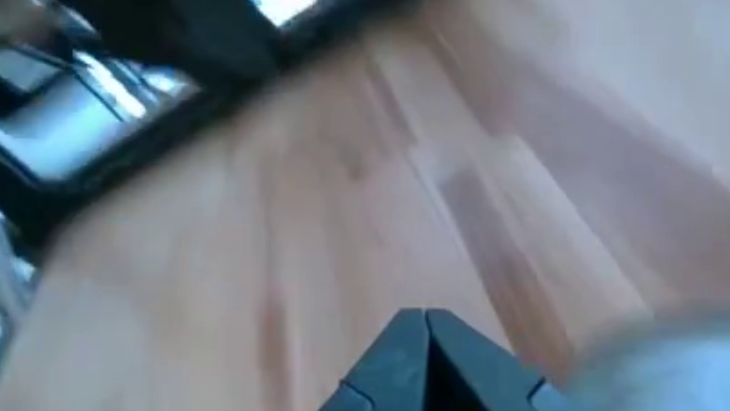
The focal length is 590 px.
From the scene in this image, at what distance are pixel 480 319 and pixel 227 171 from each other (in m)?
0.239

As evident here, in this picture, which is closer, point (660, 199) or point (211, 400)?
point (660, 199)

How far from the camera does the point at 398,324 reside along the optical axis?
96 millimetres

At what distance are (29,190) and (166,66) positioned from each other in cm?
16.1

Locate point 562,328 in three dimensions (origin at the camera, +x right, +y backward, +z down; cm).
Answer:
(6.2, -18.1, 3.8)

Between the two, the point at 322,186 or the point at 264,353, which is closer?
the point at 264,353

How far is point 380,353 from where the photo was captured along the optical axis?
3.27 inches

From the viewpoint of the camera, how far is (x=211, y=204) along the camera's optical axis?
0.372 m

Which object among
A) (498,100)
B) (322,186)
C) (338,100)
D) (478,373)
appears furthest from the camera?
(338,100)

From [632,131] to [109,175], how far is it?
42.0 centimetres

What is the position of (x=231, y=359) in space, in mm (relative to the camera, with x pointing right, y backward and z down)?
(-58, -256, 67)

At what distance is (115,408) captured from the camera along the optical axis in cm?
27.7

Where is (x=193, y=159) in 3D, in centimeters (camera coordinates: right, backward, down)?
(-12.6, -43.9, -3.4)

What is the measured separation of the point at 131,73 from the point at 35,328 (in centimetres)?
20.7

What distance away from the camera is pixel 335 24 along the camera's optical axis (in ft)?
1.513

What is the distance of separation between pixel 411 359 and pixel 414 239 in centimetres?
16.6

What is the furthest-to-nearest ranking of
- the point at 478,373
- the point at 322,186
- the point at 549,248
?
the point at 322,186, the point at 549,248, the point at 478,373

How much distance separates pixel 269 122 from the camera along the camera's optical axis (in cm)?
41.3

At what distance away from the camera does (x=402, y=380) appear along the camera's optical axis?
7.4cm

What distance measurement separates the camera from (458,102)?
0.302 m

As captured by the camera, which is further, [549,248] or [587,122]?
[587,122]

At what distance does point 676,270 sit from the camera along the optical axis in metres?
0.174

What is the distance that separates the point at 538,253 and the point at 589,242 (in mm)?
17
